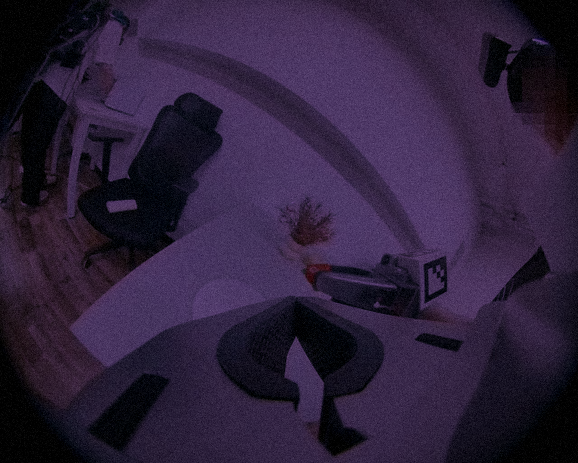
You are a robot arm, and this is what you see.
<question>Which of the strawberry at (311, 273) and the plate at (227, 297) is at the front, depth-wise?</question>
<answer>the strawberry</answer>
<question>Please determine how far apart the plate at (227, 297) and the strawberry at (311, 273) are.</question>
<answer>6.3 in or so.</answer>
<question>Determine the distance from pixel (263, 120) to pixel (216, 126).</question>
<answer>Around 12.5 in.</answer>
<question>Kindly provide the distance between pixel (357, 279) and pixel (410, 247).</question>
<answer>Just about 65.6 in.</answer>
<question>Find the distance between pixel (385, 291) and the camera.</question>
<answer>Its depth is about 5.4 in.</answer>
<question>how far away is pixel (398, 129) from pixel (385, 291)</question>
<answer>47.3 in or so.</answer>
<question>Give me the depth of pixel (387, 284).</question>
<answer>That's 5.5 in.</answer>
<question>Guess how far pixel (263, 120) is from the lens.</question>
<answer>30.3 in or so.</answer>
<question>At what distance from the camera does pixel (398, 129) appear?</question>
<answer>28.0 in, roughly.</answer>
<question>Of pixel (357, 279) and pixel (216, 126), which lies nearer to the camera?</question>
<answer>That would be pixel (357, 279).</answer>
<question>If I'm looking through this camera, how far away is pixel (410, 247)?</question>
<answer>That's 48.6 in.</answer>
